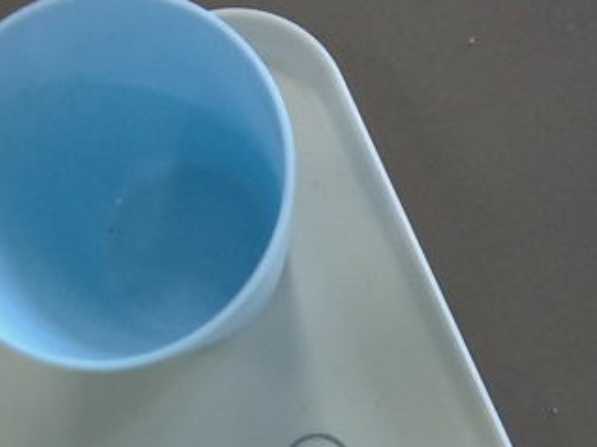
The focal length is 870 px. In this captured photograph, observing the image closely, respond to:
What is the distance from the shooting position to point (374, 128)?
0.830ft

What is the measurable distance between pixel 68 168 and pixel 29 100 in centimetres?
3.0

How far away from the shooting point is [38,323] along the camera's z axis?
0.616ft

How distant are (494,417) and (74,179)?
0.128 m

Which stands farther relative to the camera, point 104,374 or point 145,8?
point 104,374

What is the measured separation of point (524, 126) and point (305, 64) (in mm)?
64

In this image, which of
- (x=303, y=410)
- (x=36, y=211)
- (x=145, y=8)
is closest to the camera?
(x=145, y=8)

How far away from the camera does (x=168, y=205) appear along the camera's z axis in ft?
0.811

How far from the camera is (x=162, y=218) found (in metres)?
0.247

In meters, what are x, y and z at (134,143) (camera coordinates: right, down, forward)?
(-0.045, -0.022, 0.235)

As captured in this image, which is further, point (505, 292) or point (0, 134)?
point (505, 292)

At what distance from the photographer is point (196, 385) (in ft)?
0.788

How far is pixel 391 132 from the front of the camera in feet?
0.828

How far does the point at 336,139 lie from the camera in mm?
248

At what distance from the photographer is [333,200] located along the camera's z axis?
247mm

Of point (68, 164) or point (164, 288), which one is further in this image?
point (164, 288)

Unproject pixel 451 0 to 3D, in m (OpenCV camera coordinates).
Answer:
(0.044, -0.065, 0.259)

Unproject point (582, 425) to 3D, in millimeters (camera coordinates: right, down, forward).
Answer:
(75, 54, 231)

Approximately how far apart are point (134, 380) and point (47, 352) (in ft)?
0.264

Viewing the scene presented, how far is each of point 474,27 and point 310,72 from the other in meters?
0.050

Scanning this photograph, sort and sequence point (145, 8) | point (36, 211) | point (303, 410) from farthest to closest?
point (303, 410)
point (36, 211)
point (145, 8)

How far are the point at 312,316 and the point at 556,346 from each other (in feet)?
0.217

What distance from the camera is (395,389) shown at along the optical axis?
9.26 inches
